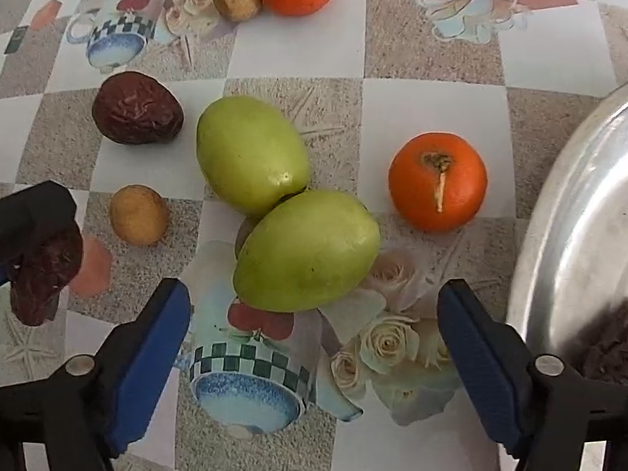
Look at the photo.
Query: To drag the small orange at x=437, y=176 away from the green fruit at x=317, y=244, should I pull it leftward in the picture?
Result: No.
Query: If the green fruit at x=317, y=244 were slid straight toward the small orange at x=437, y=176, would it move left or right across the image?
Result: Right.
